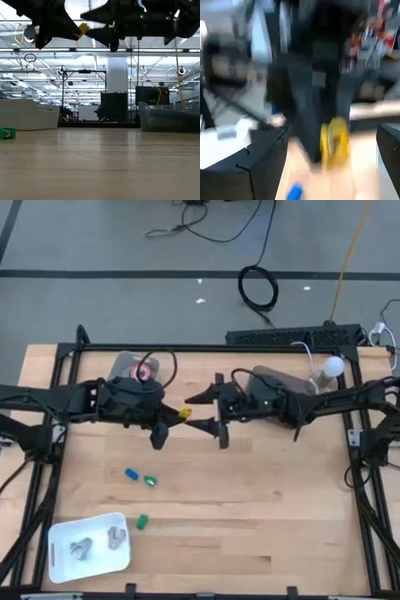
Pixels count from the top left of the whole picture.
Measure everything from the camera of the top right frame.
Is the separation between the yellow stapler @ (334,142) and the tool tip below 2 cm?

Yes

